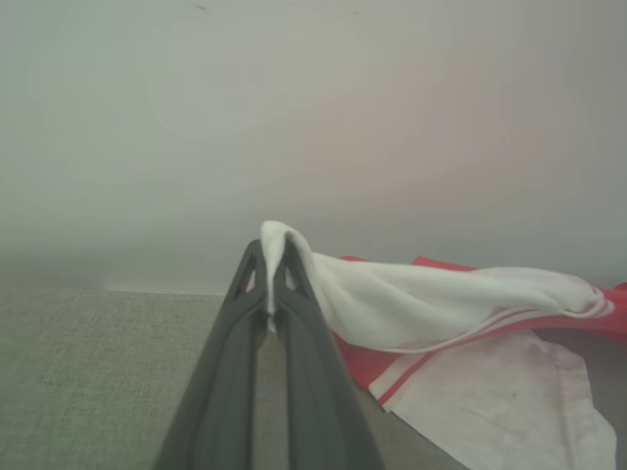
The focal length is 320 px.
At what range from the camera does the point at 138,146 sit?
1.002 ft

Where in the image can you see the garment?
[433, 307]

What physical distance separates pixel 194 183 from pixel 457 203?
0.289 m

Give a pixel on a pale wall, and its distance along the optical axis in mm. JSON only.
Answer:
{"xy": [131, 130], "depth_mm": 295}

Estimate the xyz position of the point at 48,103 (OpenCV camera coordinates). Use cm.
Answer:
(-25.1, -12.5, 27.4)

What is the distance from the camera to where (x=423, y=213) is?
0.373m

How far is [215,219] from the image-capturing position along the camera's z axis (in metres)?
0.367

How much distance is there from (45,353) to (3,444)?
5.1 cm

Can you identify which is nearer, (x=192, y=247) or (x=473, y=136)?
(x=473, y=136)

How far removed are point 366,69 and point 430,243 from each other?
0.731 ft

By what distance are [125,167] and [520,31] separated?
39.1cm

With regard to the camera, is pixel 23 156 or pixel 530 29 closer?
pixel 530 29

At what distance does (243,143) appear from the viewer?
308mm

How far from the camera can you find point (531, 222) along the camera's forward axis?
38.9 centimetres

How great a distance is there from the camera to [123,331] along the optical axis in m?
0.200

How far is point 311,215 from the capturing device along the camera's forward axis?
1.205ft

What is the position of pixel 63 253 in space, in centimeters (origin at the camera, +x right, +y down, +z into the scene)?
(-31.0, 2.3, 36.8)

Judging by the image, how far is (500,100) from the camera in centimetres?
29.8

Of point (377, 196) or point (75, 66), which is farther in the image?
point (377, 196)
